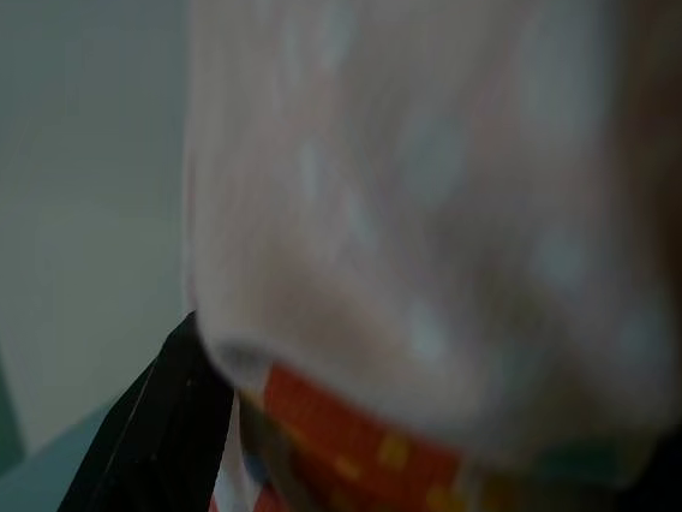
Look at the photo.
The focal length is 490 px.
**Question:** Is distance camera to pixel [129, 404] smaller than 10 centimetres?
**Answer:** yes

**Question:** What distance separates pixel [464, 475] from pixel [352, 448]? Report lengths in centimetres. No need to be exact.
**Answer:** 2 centimetres

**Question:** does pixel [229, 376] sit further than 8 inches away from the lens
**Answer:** no

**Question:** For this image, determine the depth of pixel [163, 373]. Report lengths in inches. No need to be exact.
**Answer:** 3 inches

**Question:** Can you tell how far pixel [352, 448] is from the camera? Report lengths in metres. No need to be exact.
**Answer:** 0.08 metres

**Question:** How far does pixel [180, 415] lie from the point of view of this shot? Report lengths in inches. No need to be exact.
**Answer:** 3 inches

